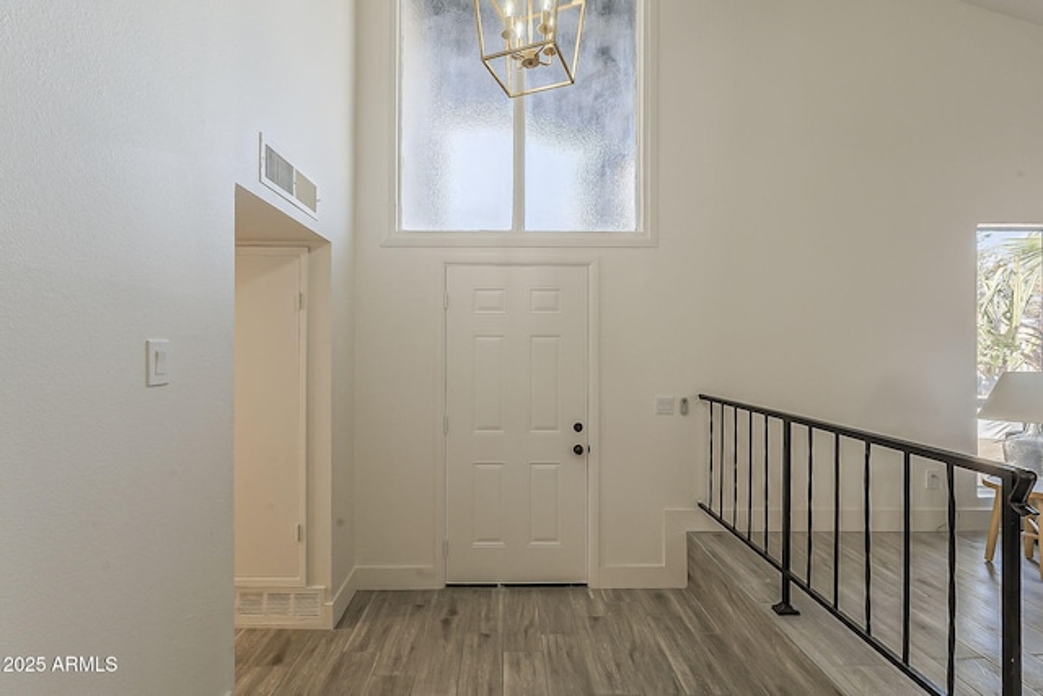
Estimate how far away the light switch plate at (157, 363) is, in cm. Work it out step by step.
Endpoints: (156, 339), (156, 387)
True size ≈ 12.6 cm
Size in the image = 387 - 339 = 48 px
Focal length ≈ 530 px
Depth = focal length · true size / size in the image = 530 · 12.6 / 48 = 139.1 cm
